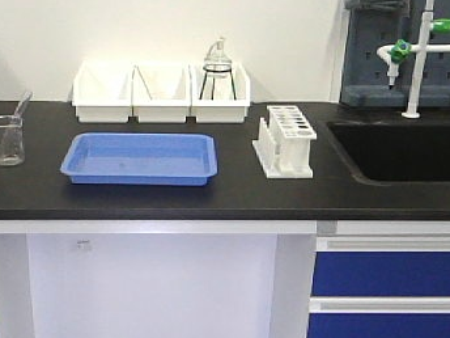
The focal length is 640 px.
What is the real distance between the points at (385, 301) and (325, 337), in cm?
14.9
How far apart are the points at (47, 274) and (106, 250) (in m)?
0.17
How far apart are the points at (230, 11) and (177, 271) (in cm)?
74.4
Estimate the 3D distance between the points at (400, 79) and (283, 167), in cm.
70.3
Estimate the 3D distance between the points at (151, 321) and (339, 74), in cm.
89.1
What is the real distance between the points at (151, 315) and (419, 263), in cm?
74.5
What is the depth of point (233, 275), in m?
1.74
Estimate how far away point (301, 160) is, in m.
1.41
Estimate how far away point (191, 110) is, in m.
1.72
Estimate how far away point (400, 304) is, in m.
1.39
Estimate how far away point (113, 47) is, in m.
1.85
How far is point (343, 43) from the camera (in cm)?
182.5
